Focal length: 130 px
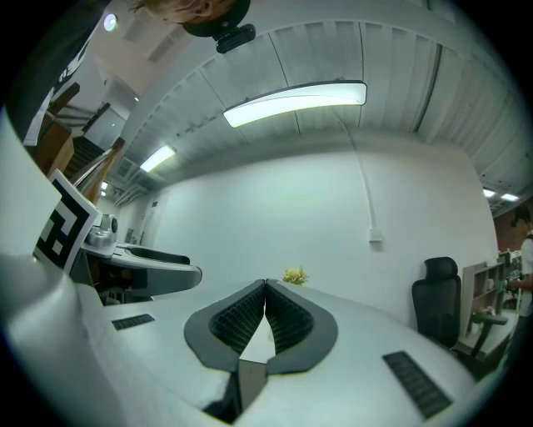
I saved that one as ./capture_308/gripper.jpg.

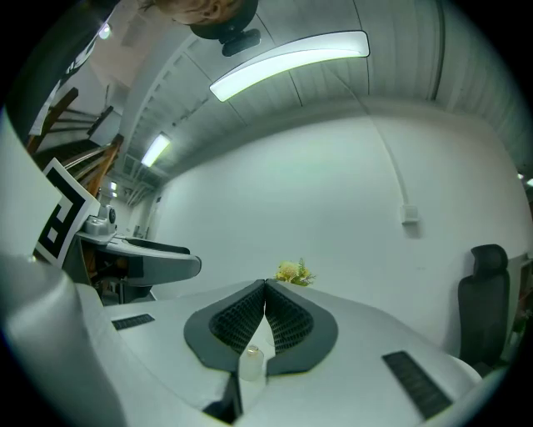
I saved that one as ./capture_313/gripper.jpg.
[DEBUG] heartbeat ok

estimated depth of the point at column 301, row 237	0.69 meters
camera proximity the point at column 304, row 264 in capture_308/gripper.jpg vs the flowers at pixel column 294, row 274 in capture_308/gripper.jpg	the flowers at pixel column 294, row 274 in capture_308/gripper.jpg
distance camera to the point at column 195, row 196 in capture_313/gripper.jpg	1.39 meters
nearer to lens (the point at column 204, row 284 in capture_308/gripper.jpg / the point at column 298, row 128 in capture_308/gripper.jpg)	the point at column 204, row 284 in capture_308/gripper.jpg
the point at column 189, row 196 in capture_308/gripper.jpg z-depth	1.73 meters
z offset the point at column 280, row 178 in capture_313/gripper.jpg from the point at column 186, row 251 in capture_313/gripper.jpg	0.73 meters
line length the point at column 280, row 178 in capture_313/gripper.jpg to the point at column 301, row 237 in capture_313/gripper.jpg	0.46 meters
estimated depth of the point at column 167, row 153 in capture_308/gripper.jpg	1.43 meters
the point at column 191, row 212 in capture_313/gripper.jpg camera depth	1.32 meters
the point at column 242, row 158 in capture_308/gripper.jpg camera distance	1.62 meters
